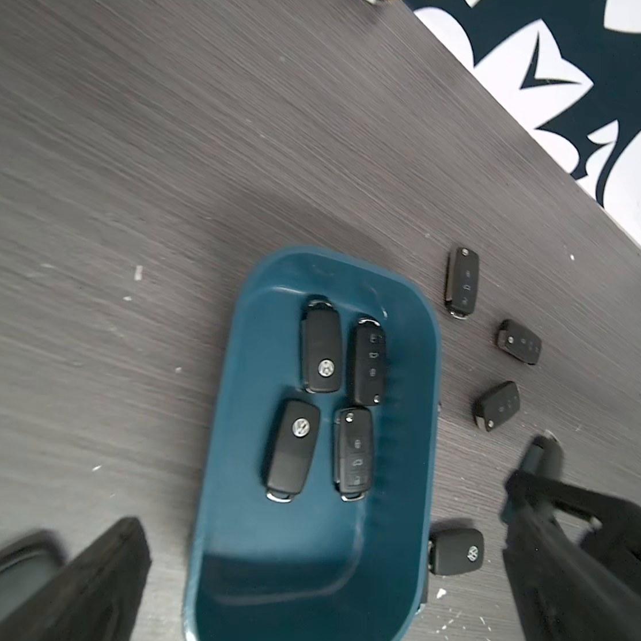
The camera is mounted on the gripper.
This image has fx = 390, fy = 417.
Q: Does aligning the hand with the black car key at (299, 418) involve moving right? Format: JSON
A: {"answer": false}
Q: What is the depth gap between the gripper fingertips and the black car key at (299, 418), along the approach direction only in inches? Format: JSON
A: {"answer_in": 6.4}
